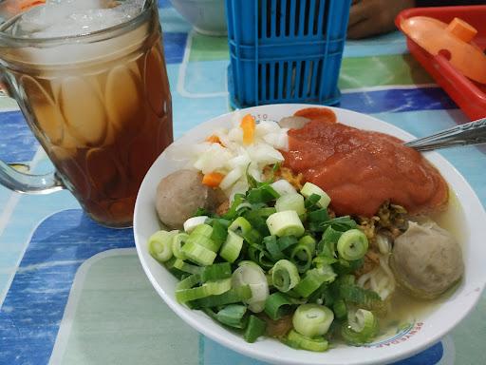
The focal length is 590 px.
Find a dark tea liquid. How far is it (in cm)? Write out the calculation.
Pixel: (102, 125)
Edge pixels: (97, 220), (108, 59)
Apparent size = √((108 − 97)² + (220 − 59)²) = 161 px
Actual size ≈ 9.2 cm
Distance from the camera = focal length × actual size / apparent size = 590 × 9.2 / 161 = 33.7 cm
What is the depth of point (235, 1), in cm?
41.6
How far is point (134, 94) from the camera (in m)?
0.336
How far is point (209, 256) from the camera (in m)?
0.292
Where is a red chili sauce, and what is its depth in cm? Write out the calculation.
Pixel: (363, 167)
Edge pixels: (289, 137), (446, 200)
Apparent size = √((446 − 289)² + (200 − 137)²) = 169 px
Actual size ≈ 9.6 cm
Distance from the camera = focal length × actual size / apparent size = 590 × 9.6 / 169 = 33.5 cm
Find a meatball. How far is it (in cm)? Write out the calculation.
Pixel: (426, 260)
Edge pixels: (412, 221), (439, 295)
Apparent size = √((439 − 412)² + (295 − 221)²) = 79 px
Actual size ≈ 3.9 cm
Distance from the camera = focal length × actual size / apparent size = 590 × 3.9 / 79 = 29.1 cm
